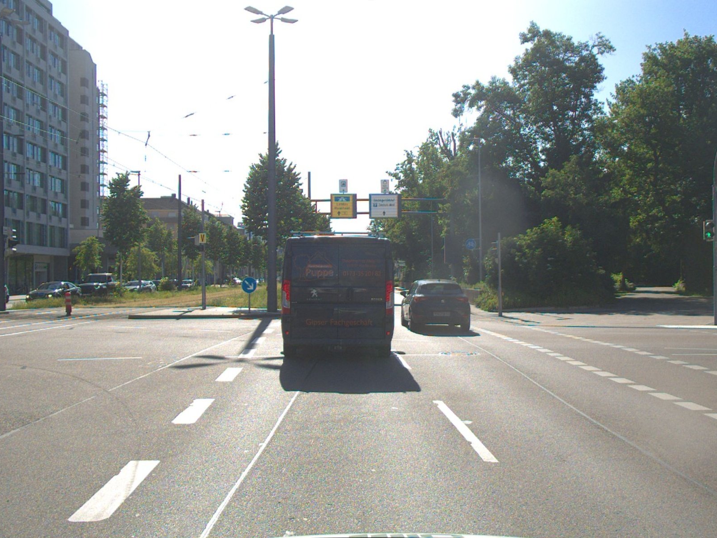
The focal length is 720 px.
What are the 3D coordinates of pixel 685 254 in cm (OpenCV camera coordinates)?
(2596, -108, 5705)

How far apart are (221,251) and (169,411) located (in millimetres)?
70090

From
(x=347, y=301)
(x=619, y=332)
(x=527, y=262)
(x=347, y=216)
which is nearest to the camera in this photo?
(x=347, y=301)

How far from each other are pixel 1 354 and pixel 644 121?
5563 centimetres

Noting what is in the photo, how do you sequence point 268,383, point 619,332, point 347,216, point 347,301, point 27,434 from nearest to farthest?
point 27,434 → point 268,383 → point 347,301 → point 619,332 → point 347,216

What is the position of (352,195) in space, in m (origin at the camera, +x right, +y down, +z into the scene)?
(-0.45, -5.04, 52.25)

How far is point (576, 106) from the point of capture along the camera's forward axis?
50.6 meters

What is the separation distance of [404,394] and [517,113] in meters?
50.6

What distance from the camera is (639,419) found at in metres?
7.64

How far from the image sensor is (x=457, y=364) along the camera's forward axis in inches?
482

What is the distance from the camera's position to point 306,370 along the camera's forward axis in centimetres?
1148

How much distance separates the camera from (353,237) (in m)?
12.5

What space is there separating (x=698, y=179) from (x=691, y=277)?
8.48 metres

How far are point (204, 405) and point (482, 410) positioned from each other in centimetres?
321

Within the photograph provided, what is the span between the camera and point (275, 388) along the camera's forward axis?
9630mm

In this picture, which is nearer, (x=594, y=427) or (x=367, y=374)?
(x=594, y=427)

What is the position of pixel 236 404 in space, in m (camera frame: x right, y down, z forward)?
(-1.40, 1.48, 8.33)

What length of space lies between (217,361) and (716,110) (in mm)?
45438

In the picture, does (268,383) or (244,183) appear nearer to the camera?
(268,383)

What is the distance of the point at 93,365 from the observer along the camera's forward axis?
12.0m

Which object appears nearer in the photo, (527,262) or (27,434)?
(27,434)

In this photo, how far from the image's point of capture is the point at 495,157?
1906 inches

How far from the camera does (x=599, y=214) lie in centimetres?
3952
